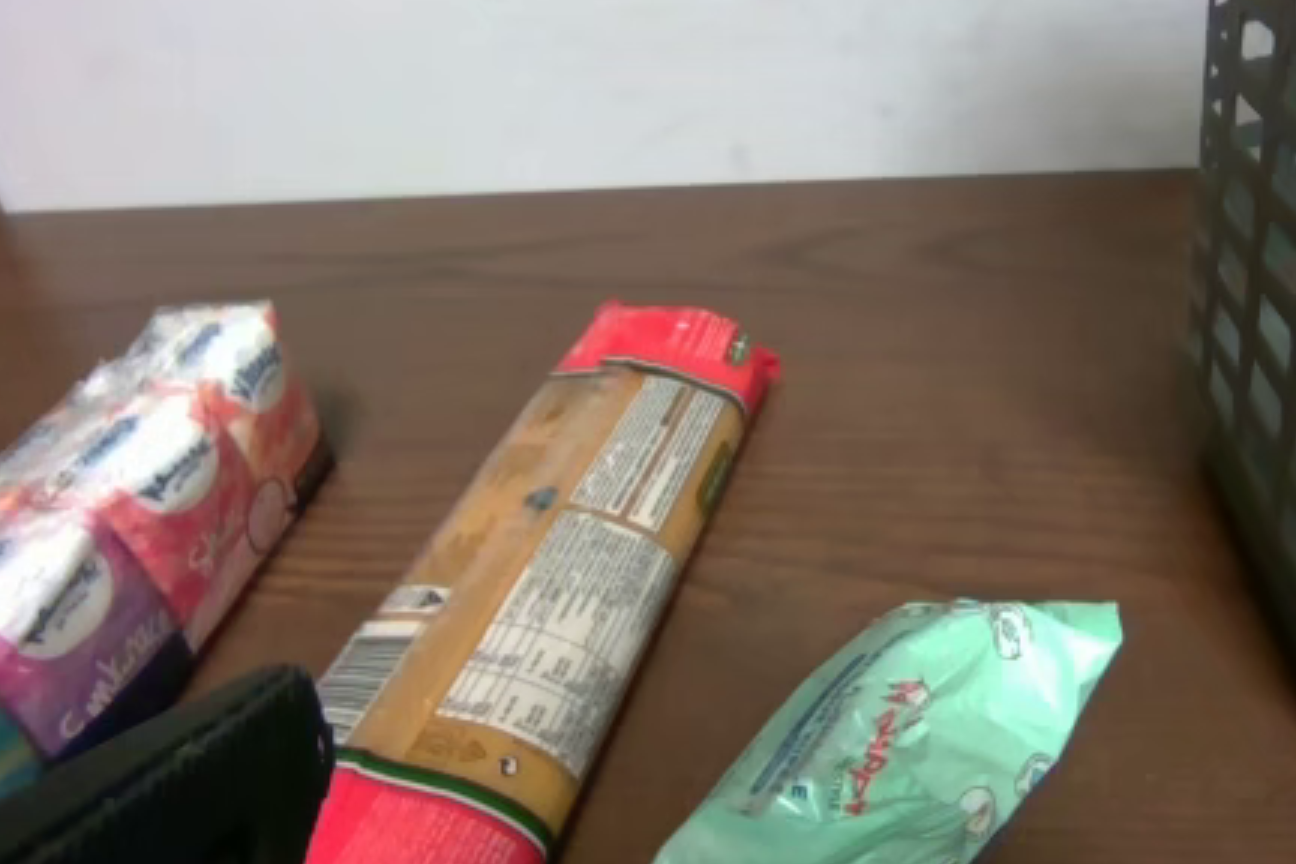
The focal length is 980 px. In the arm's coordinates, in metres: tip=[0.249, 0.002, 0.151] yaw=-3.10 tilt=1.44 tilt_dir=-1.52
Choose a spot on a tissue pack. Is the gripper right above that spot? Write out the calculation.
Tissue pack: at (34, 586)
Where the gripper would land: below the image
Error right in the image: about -0.208 m
Error up in the image: about 0.122 m
Image right, in the arm's axes = (cos(yaw), sin(yaw)) = (cos(-3.10), sin(-3.10)) = (-0.999, -0.042)
Image up, in the arm's axes = (-sin(yaw), cos(yaw)) = (0.042, -0.999)
Move = error right * image right + error up * image up = -0.208 * (-0.999, -0.042) + 0.122 * (0.042, -0.999) = (0.213, -0.113) m
Goal = tip + move = (0.249, 0.002) + (0.213, -0.113) = (0.462, -0.111) m
Distance to move = sqrt(0.213^2 + (-0.113)^2) = 0.241 m
Lined up (within 0.02 m)? 0.241 >= 0.02, so no
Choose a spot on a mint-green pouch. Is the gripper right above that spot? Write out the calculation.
Mint-green pouch: at (895, 757)
Where the gripper would land: below the image
Error right in the image: about 0.018 m
Error up in the image: about 0.077 m
Image right, in the arm's axes = (cos(yaw), sin(yaw)) = (cos(-3.10), sin(-3.10)) = (-0.999, -0.042)
Image up, in the arm's axes = (-sin(yaw), cos(yaw)) = (0.042, -0.999)
Move = error right * image right + error up * image up = 0.018 * (-0.999, -0.042) + 0.077 * (0.042, -0.999) = (-0.015, -0.078) m
Goal = tip + move = (0.249, 0.002) + (-0.015, -0.078) = (0.234, -0.076) m
Distance to move = sqrt((-0.015)^2 + (-0.078)^2) = 0.079 m
Lined up (within 0.02 m)? 0.079 >= 0.02, so no
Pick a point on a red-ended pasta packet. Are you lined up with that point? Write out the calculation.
Red-ended pasta packet: at (562, 601)
Where the gripper would land: below the image
Error right in the image: about -0.075 m
Error up in the image: about 0.144 m
Image right, in the arm's axes = (cos(yaw), sin(yaw)) = (cos(-3.10), sin(-3.10)) = (-0.999, -0.042)
Image up, in the arm's axes = (-sin(yaw), cos(yaw)) = (0.042, -0.999)
Move = error right * image right + error up * image up = -0.075 * (-0.999, -0.042) + 0.144 * (0.042, -0.999) = (0.081, -0.141) m
Goal = tip + move = (0.249, 0.002) + (0.081, -0.141) = (0.330, -0.139) m
Distance to move = sqrt(0.081^2 + (-0.141)^2) = 0.163 m
Lined up (within 0.02 m)? 0.163 >= 0.02, so no
